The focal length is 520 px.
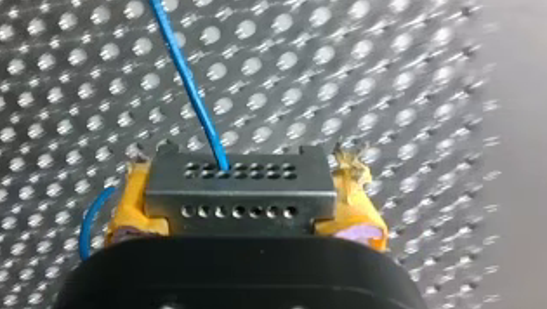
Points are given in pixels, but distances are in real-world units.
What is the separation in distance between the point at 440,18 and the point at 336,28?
5.8cm

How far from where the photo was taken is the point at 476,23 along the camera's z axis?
0.990 ft

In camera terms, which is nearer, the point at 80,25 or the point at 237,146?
the point at 80,25

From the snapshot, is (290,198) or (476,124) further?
(476,124)

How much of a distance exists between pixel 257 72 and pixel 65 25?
0.388 feet

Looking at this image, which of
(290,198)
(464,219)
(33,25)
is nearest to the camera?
(290,198)

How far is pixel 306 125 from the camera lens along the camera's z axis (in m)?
0.33

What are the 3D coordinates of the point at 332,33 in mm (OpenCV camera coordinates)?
(34, -71, 311)

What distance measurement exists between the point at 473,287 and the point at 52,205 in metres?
0.29

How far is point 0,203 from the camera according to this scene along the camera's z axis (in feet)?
1.15

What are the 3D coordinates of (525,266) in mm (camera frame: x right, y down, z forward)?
(162, 73, 350)

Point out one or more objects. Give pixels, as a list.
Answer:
- grey connector (238, 190)
- blue cable (176, 49)

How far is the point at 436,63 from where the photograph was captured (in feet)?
1.02

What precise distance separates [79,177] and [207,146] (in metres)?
0.09

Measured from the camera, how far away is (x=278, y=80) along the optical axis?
32.4 cm

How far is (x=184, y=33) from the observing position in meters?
0.32

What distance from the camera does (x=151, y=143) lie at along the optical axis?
0.33 metres

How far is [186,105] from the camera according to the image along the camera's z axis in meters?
0.32
